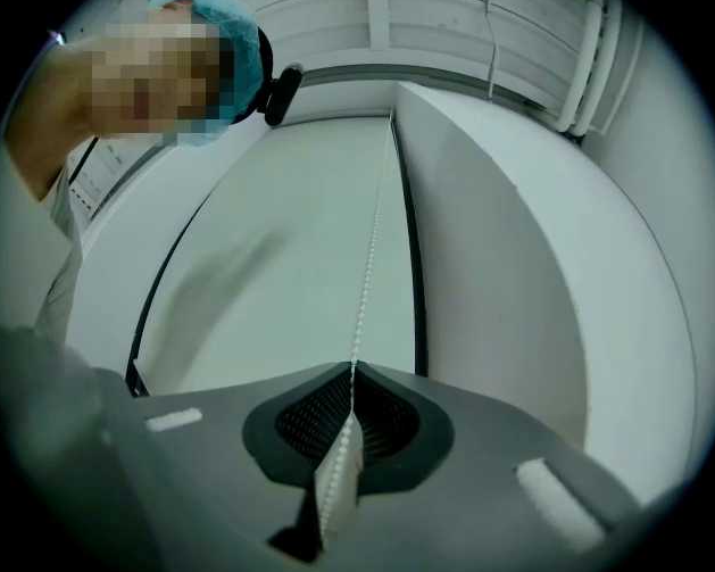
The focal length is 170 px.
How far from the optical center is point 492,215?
10.5 cm

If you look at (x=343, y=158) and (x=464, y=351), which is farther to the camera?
(x=343, y=158)

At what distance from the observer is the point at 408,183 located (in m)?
0.42

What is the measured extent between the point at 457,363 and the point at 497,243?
0.12 m

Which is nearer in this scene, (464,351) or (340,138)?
(464,351)

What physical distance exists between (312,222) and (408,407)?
0.36 meters

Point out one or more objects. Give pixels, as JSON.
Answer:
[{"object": "chain", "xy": [372, 240]}]

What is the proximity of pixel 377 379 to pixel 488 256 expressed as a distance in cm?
12.2

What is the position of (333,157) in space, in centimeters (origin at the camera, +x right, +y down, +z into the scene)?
(-7.7, -41.7, 47.7)

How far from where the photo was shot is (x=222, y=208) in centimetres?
39.8

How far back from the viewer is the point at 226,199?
1.367 ft

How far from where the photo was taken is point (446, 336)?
191 millimetres

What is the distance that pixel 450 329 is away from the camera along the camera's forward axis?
0.592 ft

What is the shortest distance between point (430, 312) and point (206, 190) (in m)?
0.81

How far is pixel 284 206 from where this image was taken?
37.5 cm

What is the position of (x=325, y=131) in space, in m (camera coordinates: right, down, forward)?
(-0.143, -0.701, 0.612)

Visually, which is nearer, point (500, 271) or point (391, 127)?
point (500, 271)

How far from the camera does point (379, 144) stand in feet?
1.69
